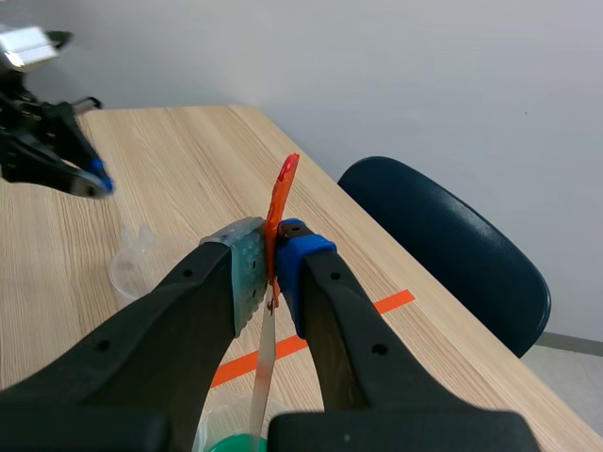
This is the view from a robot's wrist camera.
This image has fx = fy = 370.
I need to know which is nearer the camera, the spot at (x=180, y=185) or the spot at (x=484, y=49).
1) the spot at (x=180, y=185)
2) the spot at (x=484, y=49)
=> 1
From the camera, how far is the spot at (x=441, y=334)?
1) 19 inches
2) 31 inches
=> 1
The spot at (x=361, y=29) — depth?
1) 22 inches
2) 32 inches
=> 2
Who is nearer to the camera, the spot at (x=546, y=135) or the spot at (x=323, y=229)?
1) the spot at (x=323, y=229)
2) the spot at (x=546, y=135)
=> 1
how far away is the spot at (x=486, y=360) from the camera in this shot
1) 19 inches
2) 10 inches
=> 1
